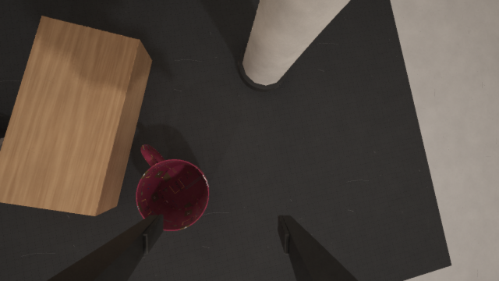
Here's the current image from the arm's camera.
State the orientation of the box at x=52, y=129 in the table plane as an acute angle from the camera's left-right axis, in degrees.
79

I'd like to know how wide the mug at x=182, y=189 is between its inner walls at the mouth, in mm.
84

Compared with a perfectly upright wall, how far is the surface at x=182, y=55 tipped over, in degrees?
90

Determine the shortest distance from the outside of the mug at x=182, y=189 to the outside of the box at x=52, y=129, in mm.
34

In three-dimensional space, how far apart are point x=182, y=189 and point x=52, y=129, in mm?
191

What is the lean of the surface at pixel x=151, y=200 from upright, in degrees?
4

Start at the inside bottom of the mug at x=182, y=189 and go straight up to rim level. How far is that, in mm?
102

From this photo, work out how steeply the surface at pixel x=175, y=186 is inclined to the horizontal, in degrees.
0

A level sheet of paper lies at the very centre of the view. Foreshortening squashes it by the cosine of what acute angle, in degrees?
10

